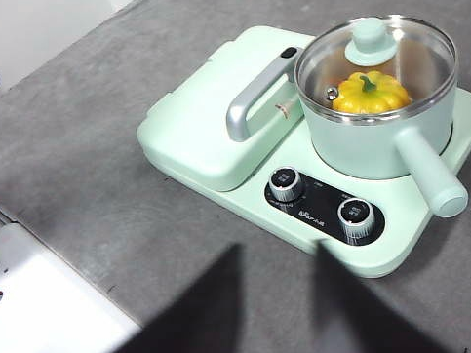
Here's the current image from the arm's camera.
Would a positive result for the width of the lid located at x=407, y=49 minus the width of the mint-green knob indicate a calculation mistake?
no

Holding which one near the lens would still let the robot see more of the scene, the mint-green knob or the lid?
the mint-green knob

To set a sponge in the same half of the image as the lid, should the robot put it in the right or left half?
right

